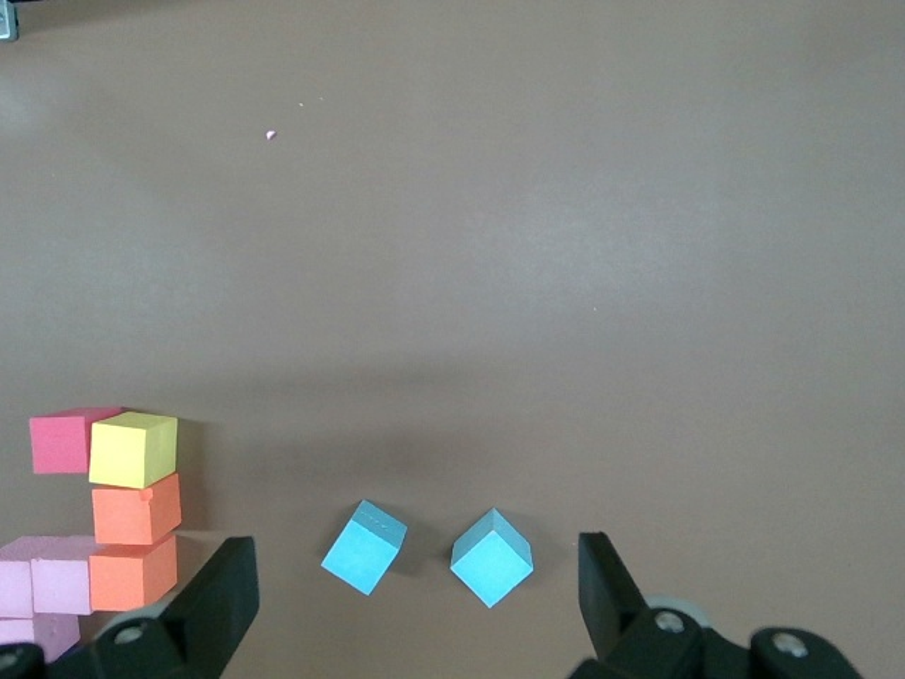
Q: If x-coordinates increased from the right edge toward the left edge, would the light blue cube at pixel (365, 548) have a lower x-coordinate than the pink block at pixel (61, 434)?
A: yes
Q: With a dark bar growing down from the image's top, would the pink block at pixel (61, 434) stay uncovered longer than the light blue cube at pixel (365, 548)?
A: no
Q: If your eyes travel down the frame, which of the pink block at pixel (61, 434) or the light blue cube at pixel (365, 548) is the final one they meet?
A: the light blue cube
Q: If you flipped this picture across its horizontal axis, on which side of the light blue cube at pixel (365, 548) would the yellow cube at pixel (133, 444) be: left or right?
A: left
